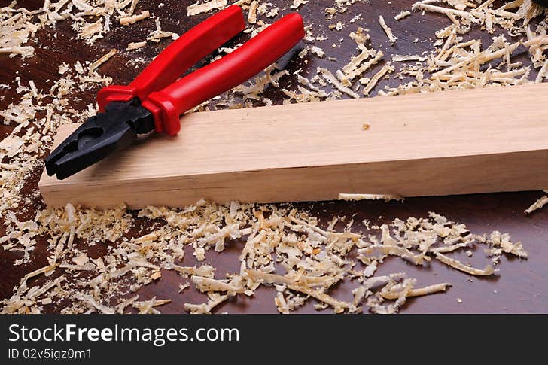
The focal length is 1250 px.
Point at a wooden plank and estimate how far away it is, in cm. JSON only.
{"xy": [369, 154], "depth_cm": 66.2}
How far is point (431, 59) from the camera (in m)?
0.74
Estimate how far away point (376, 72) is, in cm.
74.4
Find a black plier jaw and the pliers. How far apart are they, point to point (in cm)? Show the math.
Black plier jaw: pixel (99, 138), depth ≈ 67.4 cm
Pliers: pixel (169, 89), depth ≈ 70.0 cm
Difference in the image plane ≈ 4.4 cm
Depth difference = 70.0 - 67.4 = 2.6 cm
Straight-line distance = √(difference in the image plane² + depth difference²) = √(4.4² + 2.6²) = 5.1 cm
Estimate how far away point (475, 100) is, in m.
0.68
